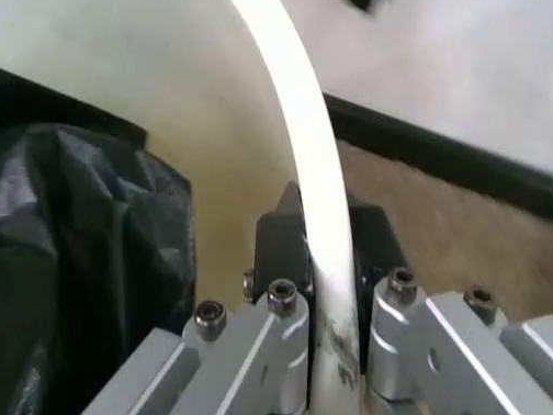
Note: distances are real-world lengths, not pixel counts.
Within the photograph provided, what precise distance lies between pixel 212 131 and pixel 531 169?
0.305 meters

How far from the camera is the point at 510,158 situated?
33.2 centimetres

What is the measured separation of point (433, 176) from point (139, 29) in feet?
1.057

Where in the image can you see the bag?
(47, 264)

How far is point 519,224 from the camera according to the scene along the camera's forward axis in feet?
1.172

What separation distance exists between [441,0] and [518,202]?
0.665ft

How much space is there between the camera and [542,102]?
0.272 metres

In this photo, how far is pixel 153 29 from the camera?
16.2cm

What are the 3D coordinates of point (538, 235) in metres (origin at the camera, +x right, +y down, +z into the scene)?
(0.260, 0.021, 0.352)

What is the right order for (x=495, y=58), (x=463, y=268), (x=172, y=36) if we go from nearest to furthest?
(x=172, y=36) → (x=495, y=58) → (x=463, y=268)

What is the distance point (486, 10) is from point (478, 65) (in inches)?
1.64

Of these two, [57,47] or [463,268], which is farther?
[463,268]

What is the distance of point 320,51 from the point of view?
32.9cm

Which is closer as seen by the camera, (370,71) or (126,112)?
(126,112)

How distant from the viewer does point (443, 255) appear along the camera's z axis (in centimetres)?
36.1

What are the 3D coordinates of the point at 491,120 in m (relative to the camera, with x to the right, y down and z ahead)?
(0.186, -0.057, 0.307)

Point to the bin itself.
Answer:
[290, 87]

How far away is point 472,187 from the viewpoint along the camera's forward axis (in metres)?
0.370

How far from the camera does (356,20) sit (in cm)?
28.6
